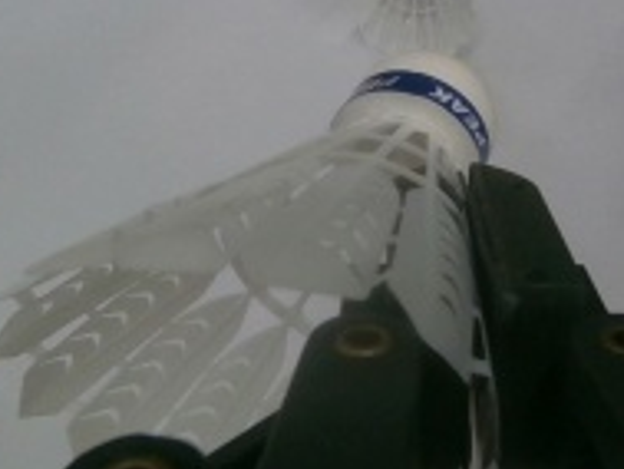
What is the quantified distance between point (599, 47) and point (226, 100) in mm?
229

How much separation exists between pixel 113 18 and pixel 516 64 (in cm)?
22.0

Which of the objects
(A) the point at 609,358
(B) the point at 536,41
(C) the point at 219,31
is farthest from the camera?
(B) the point at 536,41

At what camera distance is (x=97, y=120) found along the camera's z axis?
34.3 centimetres

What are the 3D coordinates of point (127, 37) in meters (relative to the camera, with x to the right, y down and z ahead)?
(-0.091, -0.098, 0.360)

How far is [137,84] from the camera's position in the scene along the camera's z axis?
13.88 inches

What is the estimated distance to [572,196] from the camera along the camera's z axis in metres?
0.377

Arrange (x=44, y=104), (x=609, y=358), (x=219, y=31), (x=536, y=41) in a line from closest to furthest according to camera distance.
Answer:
(x=609, y=358) < (x=44, y=104) < (x=219, y=31) < (x=536, y=41)

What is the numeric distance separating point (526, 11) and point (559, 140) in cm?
8.7

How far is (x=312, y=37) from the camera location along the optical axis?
14.97 inches

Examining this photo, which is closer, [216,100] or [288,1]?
[216,100]

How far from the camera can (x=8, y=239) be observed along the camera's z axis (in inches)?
12.54

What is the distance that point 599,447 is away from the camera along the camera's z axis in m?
0.063

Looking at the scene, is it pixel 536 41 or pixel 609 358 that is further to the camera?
pixel 536 41

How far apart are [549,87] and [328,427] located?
37.5 cm

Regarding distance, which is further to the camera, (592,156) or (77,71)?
(592,156)

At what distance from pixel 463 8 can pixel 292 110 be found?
0.417ft

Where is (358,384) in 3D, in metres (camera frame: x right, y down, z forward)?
(0.005, 0.014, 0.068)

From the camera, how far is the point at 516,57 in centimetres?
40.1

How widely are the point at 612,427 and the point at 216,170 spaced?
11.70 inches

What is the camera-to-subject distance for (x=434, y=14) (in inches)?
15.69

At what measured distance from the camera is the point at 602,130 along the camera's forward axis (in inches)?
15.53

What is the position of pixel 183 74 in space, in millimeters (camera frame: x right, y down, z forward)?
(-63, -80, 359)
